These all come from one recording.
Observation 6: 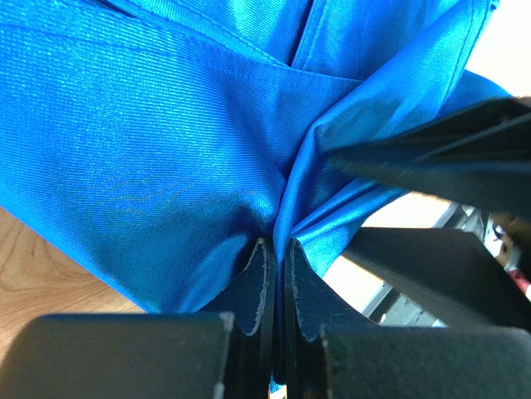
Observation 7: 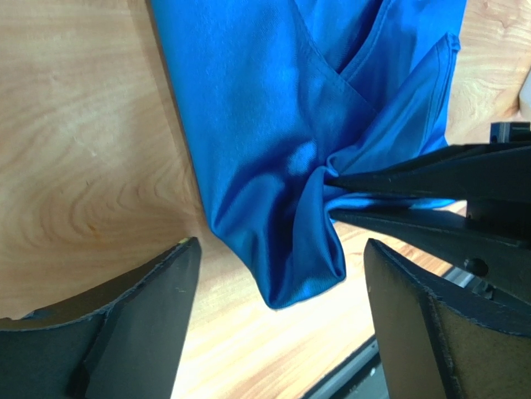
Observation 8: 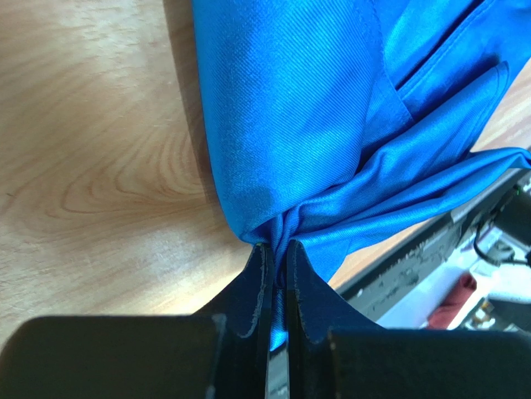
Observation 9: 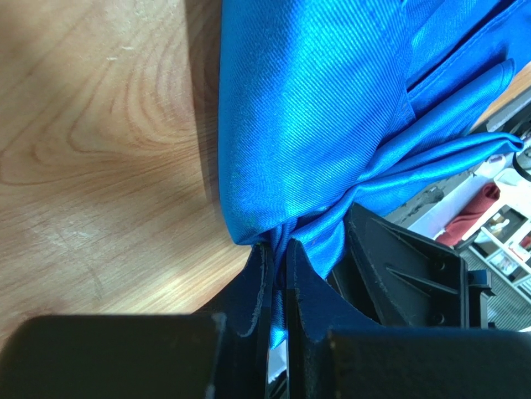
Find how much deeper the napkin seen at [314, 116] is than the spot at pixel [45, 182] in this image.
~1.1 inches
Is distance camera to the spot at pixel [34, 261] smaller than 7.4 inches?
yes
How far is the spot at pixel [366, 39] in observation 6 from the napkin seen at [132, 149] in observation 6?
~4.5 inches
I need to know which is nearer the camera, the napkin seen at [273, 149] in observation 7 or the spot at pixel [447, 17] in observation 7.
the napkin seen at [273, 149] in observation 7
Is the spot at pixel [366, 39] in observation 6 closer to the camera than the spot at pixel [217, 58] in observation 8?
no
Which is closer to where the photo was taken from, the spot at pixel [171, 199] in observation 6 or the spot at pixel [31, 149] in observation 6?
the spot at pixel [31, 149] in observation 6
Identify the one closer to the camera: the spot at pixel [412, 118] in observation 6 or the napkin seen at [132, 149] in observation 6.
the napkin seen at [132, 149] in observation 6
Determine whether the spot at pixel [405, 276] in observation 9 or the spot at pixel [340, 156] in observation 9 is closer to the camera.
the spot at pixel [340, 156] in observation 9
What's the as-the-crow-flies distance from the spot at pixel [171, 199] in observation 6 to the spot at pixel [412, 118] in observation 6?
~4.4 inches
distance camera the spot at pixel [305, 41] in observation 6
~5.2 inches
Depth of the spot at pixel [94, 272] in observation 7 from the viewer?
~5.1 inches
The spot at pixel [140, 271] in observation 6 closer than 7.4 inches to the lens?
yes
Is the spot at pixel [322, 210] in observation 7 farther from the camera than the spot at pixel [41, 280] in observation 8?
yes
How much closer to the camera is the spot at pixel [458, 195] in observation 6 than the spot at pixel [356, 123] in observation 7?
3.1 inches
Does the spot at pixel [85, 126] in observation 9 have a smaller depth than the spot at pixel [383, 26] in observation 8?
yes
